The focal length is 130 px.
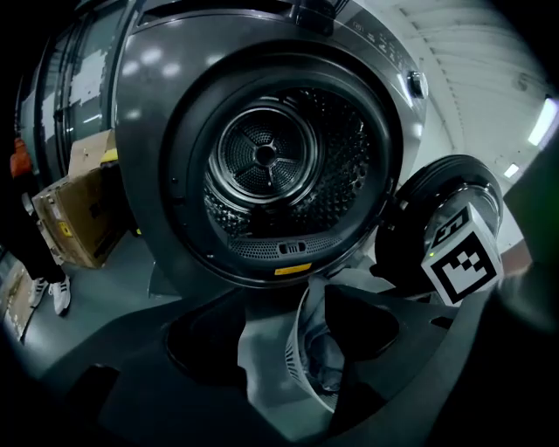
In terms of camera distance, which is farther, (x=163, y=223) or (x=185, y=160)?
(x=163, y=223)

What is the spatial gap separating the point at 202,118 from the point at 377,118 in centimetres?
27.0

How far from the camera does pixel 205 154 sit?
0.138 m

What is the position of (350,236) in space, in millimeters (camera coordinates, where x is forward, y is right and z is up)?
(341, 189, -37)

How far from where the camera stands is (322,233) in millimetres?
377

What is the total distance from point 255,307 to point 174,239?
33.5 centimetres

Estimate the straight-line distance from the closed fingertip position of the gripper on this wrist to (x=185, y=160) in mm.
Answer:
184

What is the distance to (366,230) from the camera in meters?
0.336

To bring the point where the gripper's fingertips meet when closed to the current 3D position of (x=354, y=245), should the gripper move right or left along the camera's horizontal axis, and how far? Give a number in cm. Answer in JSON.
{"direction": "right", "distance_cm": 20.4}

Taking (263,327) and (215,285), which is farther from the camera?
(263,327)

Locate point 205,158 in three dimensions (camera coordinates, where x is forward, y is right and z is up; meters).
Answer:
(0.141, -0.094, 0.080)

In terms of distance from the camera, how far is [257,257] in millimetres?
290

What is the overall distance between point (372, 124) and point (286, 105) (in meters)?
0.448

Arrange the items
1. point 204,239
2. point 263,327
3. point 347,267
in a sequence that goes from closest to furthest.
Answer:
point 204,239 → point 347,267 → point 263,327

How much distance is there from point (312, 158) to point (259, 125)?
11.60 inches

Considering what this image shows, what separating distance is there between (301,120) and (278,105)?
0.413ft

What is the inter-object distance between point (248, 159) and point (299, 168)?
0.263m

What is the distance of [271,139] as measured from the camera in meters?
0.543

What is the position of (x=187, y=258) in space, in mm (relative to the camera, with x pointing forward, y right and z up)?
(200, -167, -64)

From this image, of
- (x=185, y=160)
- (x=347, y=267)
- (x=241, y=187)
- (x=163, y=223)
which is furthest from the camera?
(x=241, y=187)

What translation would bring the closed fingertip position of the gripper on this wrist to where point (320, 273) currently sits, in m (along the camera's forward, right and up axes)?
(0.247, 0.103, -0.092)

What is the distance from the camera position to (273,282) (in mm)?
322

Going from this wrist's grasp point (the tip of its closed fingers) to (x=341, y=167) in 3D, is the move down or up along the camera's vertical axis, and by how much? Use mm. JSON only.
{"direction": "up", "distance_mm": 289}

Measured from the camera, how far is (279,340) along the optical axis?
1.295 ft

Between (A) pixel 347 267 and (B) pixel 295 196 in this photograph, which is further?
(B) pixel 295 196

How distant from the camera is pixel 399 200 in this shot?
0.257m

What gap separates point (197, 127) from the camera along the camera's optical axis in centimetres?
11.7
